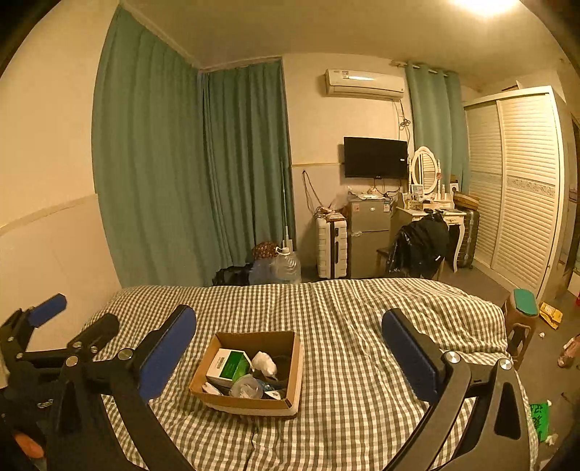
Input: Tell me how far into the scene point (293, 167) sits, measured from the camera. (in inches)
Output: Estimated at 90.1 inches.
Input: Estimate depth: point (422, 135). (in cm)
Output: It's roughly 199.6 centimetres from the lens.
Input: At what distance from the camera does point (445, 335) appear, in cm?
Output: 48.7 centimetres from the camera.
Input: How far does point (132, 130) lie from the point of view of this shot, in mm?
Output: Estimated at 1029 millimetres.
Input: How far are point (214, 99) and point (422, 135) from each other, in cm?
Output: I get 241.3 centimetres.
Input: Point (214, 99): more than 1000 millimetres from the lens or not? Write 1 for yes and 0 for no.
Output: 1
